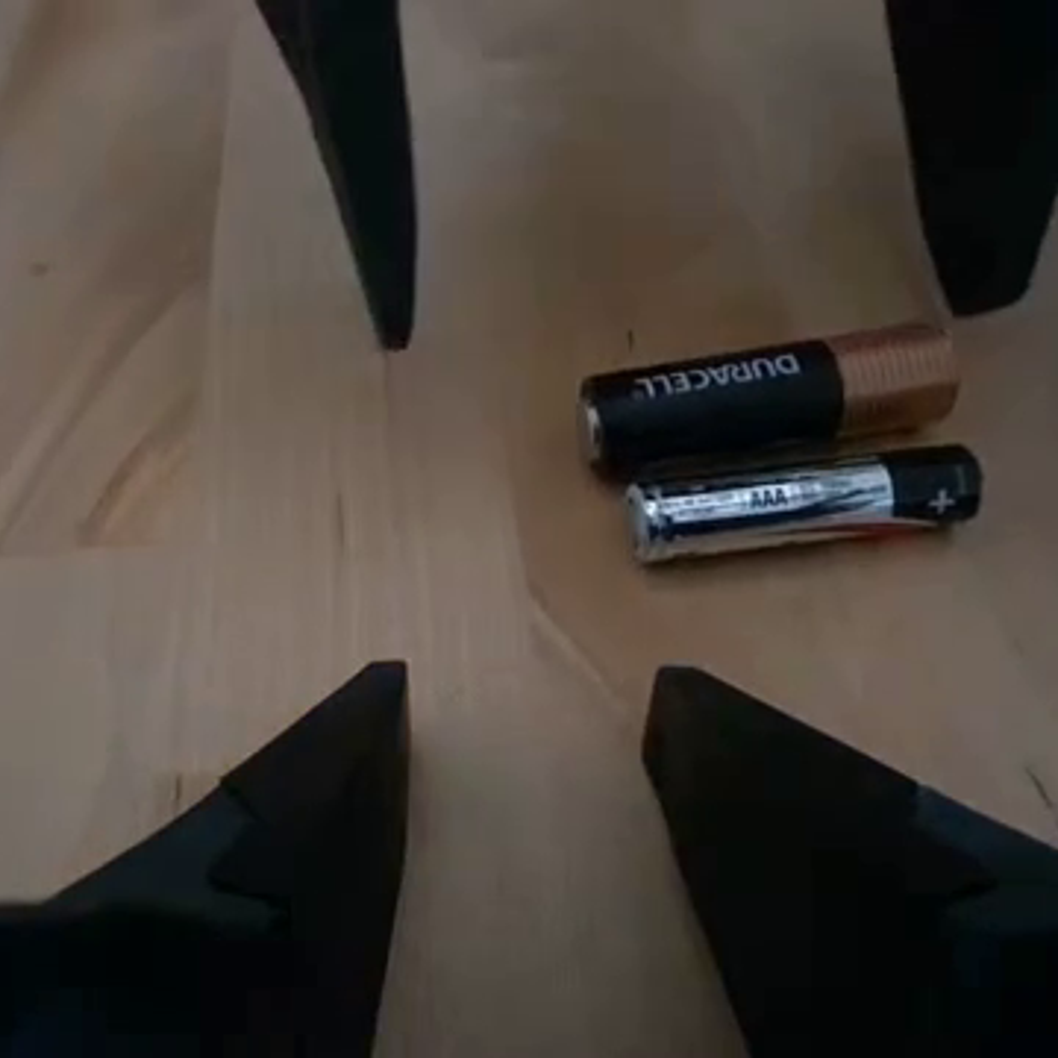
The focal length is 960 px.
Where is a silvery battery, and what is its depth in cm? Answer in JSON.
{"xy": [909, 489], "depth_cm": 11.7}
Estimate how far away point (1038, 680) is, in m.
0.111
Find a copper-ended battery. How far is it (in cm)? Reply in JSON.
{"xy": [862, 383], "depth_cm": 12.3}
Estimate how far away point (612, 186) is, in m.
0.166
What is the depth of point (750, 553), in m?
0.123
